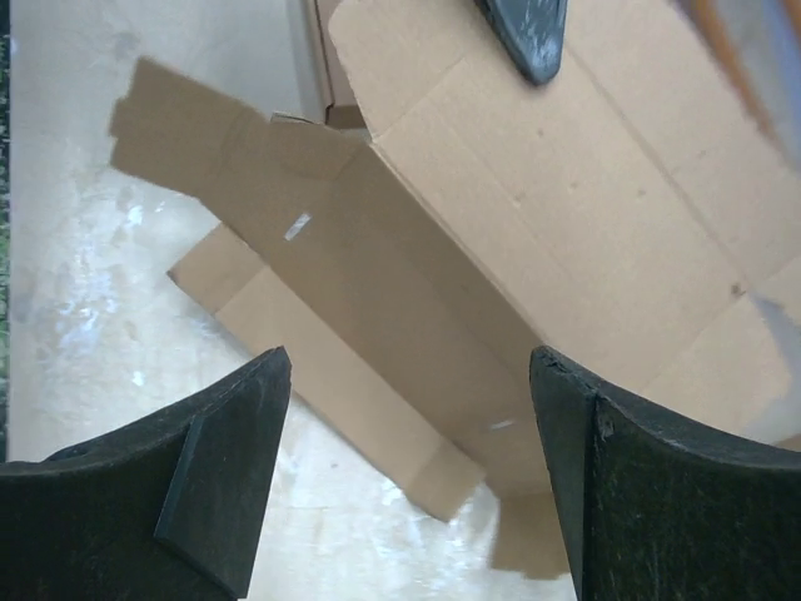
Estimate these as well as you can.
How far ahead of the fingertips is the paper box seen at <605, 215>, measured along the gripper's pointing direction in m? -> 0.089
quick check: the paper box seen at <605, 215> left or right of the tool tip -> right
